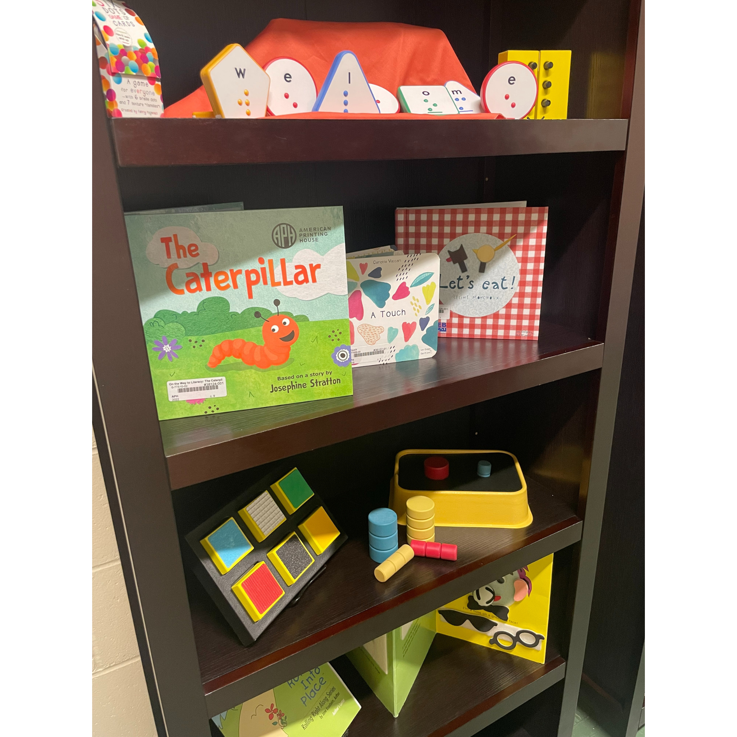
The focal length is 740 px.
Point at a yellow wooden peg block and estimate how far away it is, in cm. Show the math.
Location: (552, 85)
Endpoints: (550, 119), (555, 51)
Apparent span = sqrt((555 - 550)**2 + (119 - 51)**2) = 68 px
Real span ~ 8.7 cm
Depth = focal length * real span / apparent span = 740 * 8.7 / 68 = 94.7 cm
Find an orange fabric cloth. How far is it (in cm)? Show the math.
Location: (370, 47)
Endpoints: (163, 112), (455, 56)
Apparent span = sqrt((455 - 163)**2 + (112 - 56)**2) = 297 px
Real span ~ 36.8 cm
Depth = focal length * real span / apparent span = 740 * 36.8 / 297 = 91.7 cm
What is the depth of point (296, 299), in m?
0.812
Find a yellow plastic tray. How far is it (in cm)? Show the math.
Location: (465, 499)
Endpoints: (389, 488), (530, 511)
Apparent span = sqrt((530 - 389)**2 + (511 - 488)**2) = 143 px
Real span ~ 21.0 cm
Depth = focal length * real span / apparent span = 740 * 21.0 / 143 = 108.7 cm
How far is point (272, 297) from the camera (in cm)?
80.4
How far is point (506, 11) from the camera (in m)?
1.055
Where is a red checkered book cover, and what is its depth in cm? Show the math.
Location: (482, 266)
Endpoints: (428, 208), (538, 328)
Apparent span = sqrt((538 - 428)**2 + (328 - 208)**2) = 163 px
Real span ~ 22.4 cm
Depth = focal length * real span / apparent span = 740 * 22.4 / 163 = 101.7 cm
